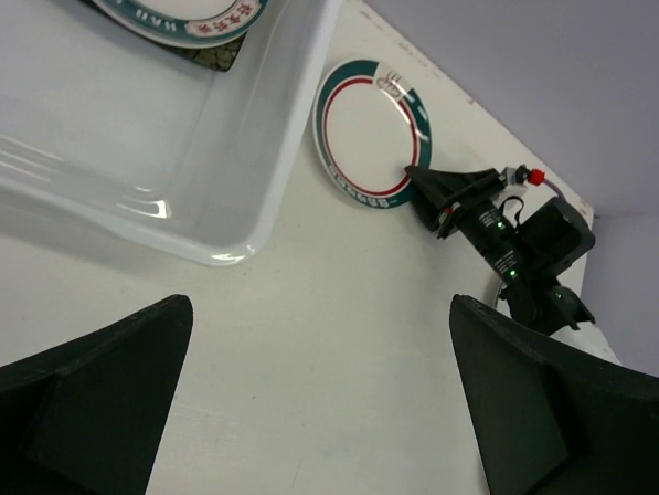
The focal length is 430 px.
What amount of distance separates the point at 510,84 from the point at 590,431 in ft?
2.28

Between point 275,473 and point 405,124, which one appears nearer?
point 275,473

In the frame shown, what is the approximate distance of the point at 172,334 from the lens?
134 mm

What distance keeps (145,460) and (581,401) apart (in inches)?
4.19

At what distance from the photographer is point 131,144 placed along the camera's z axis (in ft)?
1.36

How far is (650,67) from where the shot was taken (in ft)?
1.83

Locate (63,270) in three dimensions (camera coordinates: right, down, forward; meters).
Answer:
(-0.236, 0.020, 0.382)

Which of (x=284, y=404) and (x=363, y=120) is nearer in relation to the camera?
(x=284, y=404)

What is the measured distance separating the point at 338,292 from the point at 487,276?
297mm

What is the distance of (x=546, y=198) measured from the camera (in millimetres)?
818

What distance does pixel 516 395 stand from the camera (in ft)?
0.31

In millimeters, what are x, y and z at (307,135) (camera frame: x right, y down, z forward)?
(-27, -136, 527)

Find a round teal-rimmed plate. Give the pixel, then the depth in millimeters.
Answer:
(191, 11), 403 millimeters

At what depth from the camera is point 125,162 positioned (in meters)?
0.41

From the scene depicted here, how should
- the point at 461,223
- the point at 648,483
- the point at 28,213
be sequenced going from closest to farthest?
the point at 648,483 < the point at 28,213 < the point at 461,223

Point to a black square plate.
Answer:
[214, 59]

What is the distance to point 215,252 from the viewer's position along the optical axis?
1.021 feet

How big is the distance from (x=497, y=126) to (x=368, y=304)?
40.8 cm

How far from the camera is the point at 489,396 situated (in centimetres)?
11.2
